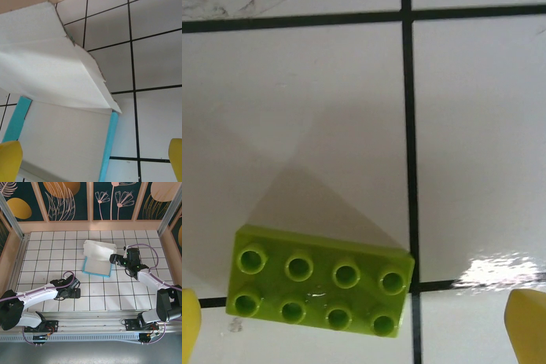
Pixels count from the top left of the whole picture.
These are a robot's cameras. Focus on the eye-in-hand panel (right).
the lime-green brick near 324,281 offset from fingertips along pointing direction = 1.4 cm
